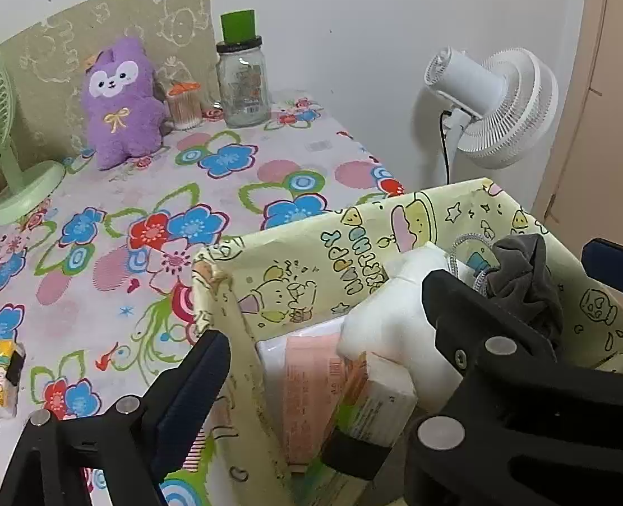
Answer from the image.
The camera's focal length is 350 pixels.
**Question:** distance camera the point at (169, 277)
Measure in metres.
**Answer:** About 0.304 m

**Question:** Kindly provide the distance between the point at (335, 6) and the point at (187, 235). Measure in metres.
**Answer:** About 0.536 m

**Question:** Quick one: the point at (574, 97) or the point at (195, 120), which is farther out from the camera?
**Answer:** The point at (574, 97)

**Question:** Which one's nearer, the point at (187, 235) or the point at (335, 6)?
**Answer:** The point at (187, 235)

